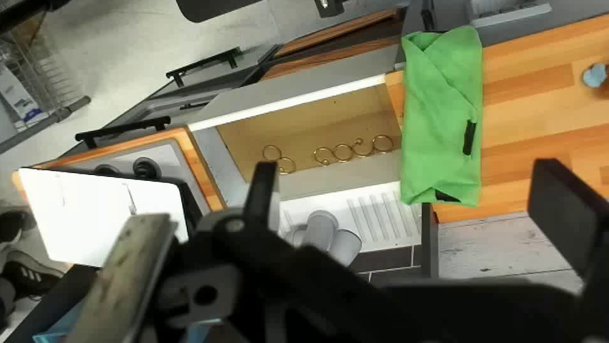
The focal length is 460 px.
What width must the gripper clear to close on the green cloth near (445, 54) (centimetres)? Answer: around 10.0 centimetres
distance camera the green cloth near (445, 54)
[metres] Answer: around 0.586 metres
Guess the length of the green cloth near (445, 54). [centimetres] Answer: around 24.0 centimetres
